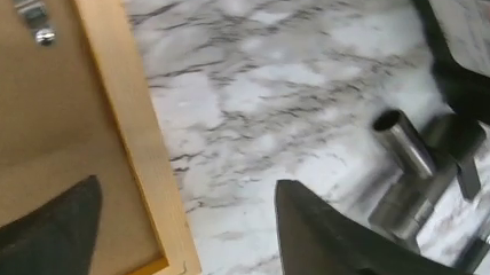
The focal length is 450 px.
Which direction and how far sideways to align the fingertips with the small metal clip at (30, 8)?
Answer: left 5.3 centimetres
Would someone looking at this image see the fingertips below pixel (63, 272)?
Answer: no
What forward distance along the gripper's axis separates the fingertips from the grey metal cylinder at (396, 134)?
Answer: 7.5 centimetres
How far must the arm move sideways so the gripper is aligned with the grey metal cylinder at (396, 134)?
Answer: right 10.8 centimetres
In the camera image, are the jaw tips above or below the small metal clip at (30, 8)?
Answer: below
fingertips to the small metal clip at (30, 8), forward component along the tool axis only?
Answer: 4.4 centimetres
